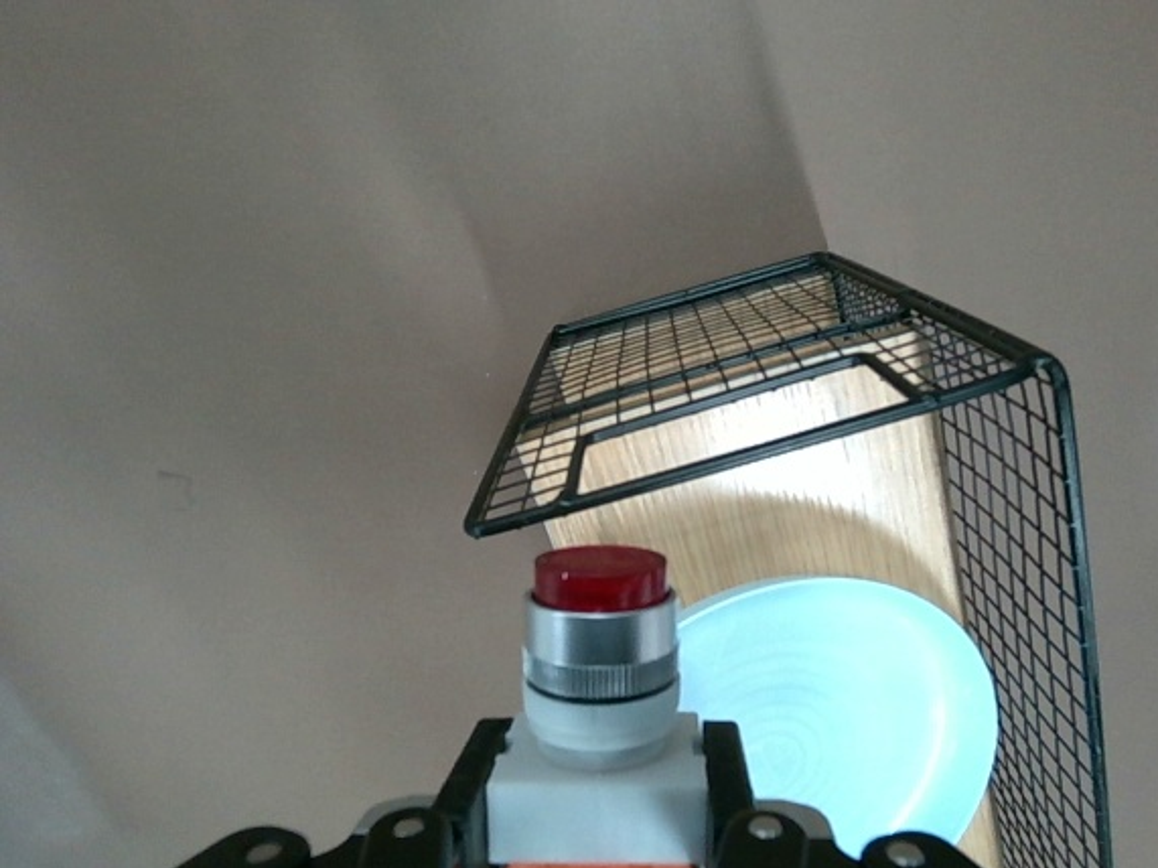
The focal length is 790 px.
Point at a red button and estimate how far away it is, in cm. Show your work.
Location: (601, 576)
Endpoints: (536, 579), (666, 579)
Span in the image = 666 - 536 = 130 px
Physical span ≈ 2.2 cm
Depth = focal length × physical span / span in the image = 790 × 2.2 / 130 = 13.4 cm
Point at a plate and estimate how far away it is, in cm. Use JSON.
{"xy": [858, 694], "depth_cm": 33.4}
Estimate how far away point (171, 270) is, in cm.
41.7
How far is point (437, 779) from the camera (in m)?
0.55
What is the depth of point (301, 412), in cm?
44.8
